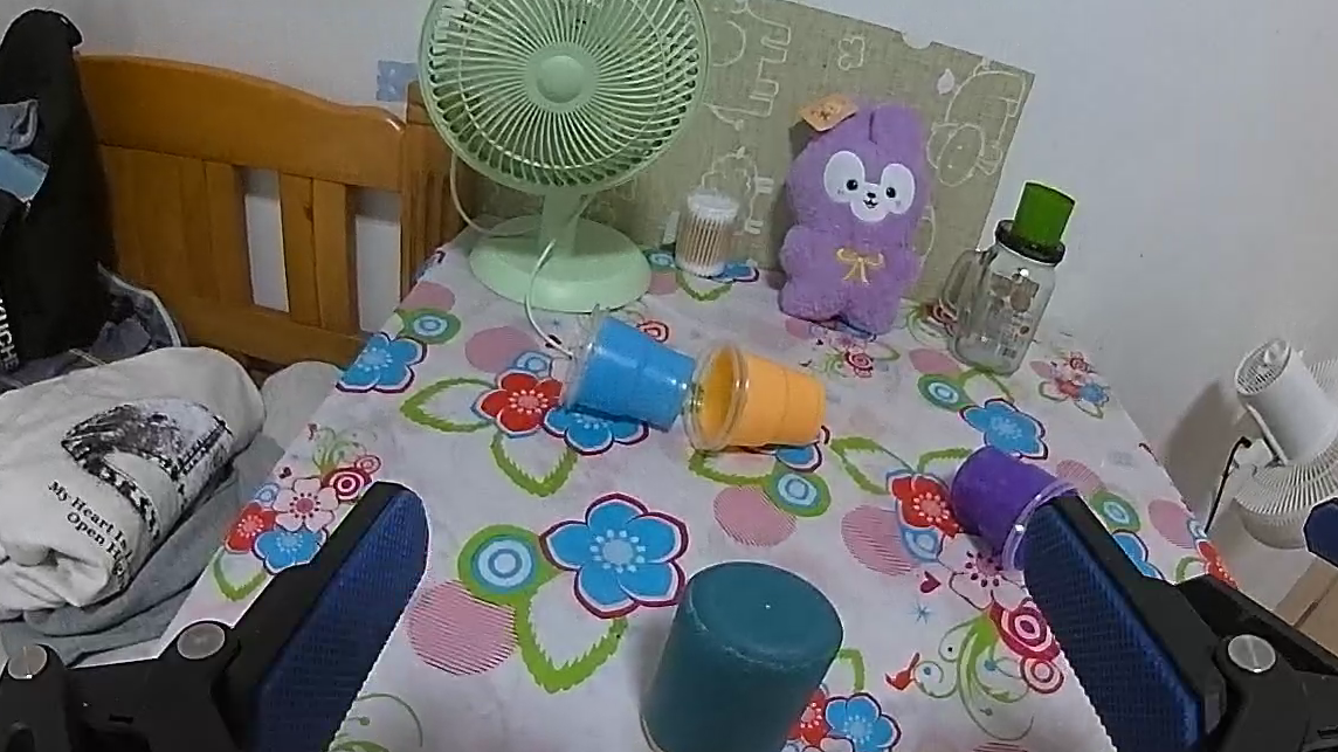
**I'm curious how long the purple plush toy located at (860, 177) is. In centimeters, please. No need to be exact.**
21 cm.

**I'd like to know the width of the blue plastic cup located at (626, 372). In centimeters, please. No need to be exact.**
8 cm.

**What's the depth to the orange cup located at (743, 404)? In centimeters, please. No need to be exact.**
47 cm.

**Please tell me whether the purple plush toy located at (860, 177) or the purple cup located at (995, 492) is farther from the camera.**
The purple plush toy.

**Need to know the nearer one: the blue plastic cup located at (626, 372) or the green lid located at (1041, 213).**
The blue plastic cup.

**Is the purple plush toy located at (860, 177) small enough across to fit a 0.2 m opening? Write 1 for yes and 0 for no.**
1

